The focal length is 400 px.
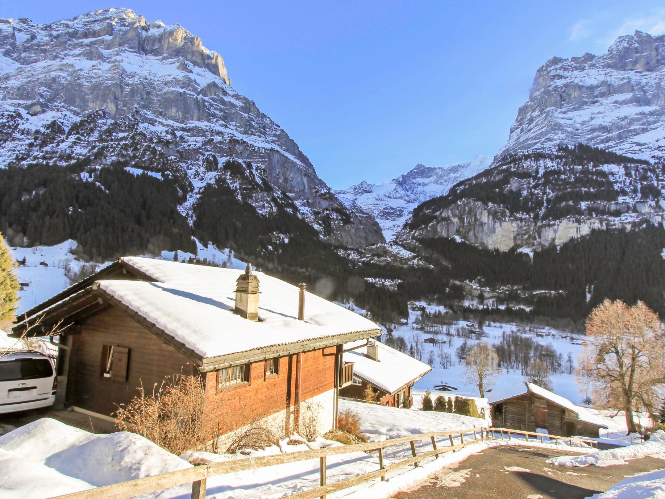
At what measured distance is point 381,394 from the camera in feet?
92.9

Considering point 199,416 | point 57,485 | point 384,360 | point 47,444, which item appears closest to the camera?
point 57,485

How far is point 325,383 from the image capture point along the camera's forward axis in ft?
52.1

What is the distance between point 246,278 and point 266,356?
2.64 meters

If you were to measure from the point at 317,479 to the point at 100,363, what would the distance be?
25.5 ft

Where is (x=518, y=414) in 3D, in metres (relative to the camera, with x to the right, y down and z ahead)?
(19.08, 16.94, 41.09)

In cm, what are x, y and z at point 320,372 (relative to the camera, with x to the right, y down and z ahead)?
(-47, 475, 1540)

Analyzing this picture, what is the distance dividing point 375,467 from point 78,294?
8937mm

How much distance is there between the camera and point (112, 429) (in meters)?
10.7

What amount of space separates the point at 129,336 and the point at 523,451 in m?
14.5

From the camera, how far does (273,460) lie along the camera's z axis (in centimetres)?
470

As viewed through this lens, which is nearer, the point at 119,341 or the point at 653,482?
the point at 653,482

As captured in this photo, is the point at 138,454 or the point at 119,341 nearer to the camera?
the point at 138,454

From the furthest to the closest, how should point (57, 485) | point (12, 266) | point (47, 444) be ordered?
point (12, 266) → point (47, 444) → point (57, 485)

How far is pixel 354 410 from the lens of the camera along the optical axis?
2229cm

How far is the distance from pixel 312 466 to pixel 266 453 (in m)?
1.16

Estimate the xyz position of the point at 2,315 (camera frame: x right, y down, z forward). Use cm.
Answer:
(-2527, 510, 3051)

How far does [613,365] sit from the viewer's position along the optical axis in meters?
37.7

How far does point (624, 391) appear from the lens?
33761mm

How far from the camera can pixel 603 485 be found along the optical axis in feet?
30.6

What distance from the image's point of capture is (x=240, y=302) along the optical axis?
12280 millimetres

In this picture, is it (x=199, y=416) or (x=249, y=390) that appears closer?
(x=199, y=416)

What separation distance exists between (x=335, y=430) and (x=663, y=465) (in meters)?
11.1
